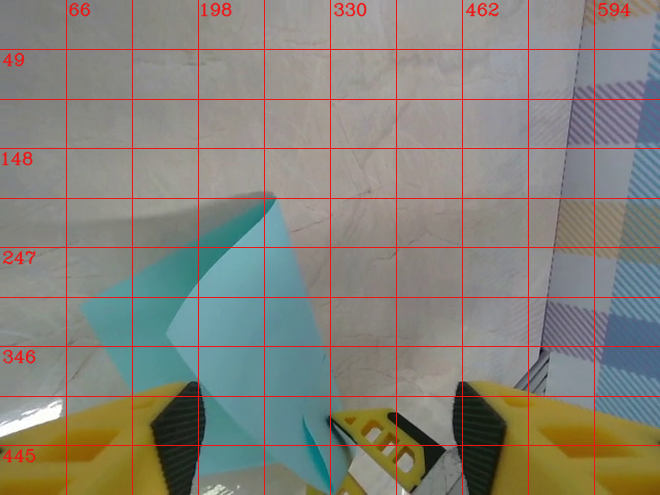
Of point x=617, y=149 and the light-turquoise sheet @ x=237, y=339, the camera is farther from point x=617, y=149.
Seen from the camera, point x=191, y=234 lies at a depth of 16.4 centimetres.
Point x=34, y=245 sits 12.4 centimetres from the camera.
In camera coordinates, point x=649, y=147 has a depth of 58.5 centimetres.
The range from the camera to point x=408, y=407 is 33.1 centimetres.
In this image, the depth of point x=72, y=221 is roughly 13.1 centimetres.
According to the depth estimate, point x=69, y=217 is 13.1 centimetres from the camera.
